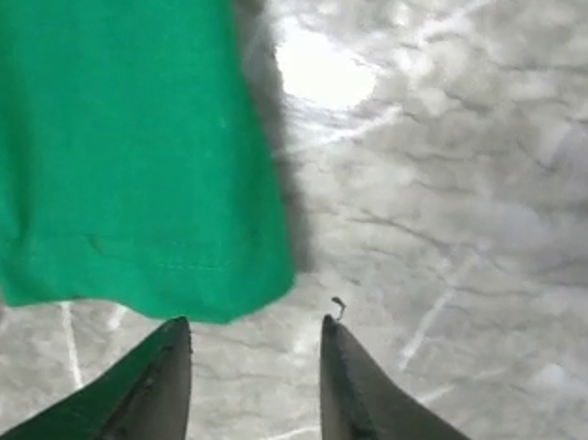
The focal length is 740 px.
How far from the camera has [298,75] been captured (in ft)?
0.598

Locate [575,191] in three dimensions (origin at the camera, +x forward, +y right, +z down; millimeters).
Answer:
(172, 65, -6)

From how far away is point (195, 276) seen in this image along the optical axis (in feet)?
0.661

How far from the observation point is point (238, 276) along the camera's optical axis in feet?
0.646

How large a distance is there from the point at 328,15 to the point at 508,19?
41 millimetres

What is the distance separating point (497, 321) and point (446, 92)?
0.203ft

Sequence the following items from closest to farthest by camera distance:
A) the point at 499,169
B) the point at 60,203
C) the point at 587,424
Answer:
the point at 499,169 → the point at 587,424 → the point at 60,203

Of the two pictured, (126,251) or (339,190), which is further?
(126,251)

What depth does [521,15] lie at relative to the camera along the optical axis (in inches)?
6.34

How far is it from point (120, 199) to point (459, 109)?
0.098 meters

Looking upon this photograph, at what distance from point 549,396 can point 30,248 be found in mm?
158

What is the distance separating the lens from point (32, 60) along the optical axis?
20.1 cm

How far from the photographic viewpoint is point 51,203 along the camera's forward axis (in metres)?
0.219

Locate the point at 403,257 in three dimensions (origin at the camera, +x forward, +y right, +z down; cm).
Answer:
(19.3, 2.9, 1.0)

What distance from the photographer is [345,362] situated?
11.7 cm

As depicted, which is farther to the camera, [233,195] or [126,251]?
[126,251]

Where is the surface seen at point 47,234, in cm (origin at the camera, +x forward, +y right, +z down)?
(22.4, -7.6, 0.5)

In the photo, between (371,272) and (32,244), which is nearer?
(371,272)

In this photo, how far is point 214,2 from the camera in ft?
0.577

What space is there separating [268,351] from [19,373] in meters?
0.102

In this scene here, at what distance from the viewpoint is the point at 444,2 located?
16.5 centimetres

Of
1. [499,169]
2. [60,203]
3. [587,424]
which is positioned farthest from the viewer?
[60,203]

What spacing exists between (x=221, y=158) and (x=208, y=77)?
0.067ft
